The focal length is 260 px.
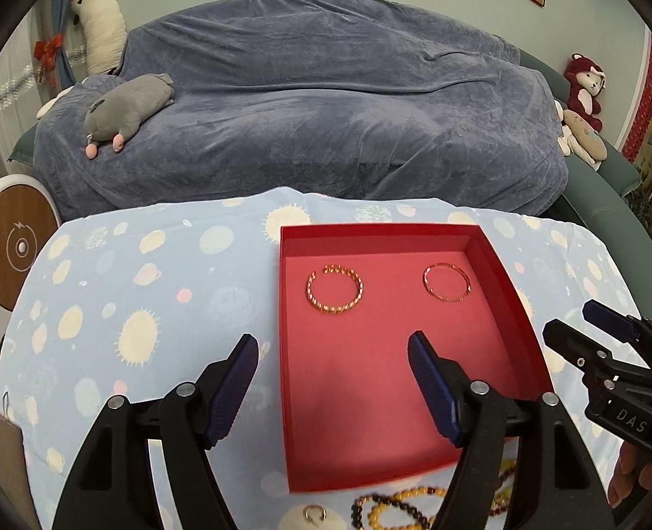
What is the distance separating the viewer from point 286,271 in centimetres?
28.8

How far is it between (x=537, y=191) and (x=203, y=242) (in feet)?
3.84

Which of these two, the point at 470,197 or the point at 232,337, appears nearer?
the point at 232,337

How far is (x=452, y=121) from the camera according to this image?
30.41 inches

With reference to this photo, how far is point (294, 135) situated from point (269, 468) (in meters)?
0.73

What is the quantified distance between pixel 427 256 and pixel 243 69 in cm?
104.9

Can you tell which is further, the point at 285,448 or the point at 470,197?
the point at 470,197

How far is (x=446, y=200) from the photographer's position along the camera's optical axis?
2.744 ft

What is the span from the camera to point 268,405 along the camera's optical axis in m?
0.20

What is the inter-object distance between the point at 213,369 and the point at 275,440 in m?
0.14

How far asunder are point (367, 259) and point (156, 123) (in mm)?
878

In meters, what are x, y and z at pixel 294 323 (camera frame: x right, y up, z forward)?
(-0.030, -0.057, 0.250)

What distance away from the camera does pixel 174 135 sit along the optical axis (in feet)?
2.11

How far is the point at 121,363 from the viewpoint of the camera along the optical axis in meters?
0.20

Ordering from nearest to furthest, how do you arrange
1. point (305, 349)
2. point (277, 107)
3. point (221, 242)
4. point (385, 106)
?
1. point (305, 349)
2. point (221, 242)
3. point (277, 107)
4. point (385, 106)

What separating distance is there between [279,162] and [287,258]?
496mm

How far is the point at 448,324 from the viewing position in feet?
0.84

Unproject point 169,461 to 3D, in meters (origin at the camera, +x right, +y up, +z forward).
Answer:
(-0.039, -0.048, 0.042)

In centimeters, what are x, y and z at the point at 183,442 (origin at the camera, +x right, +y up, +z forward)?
(-3.7, -4.6, 5.0)

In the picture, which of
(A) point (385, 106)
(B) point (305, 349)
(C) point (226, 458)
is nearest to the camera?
(C) point (226, 458)

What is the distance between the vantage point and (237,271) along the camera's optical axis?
28.7 centimetres

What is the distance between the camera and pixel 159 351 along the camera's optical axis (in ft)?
0.72

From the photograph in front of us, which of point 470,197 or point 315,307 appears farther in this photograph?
point 470,197
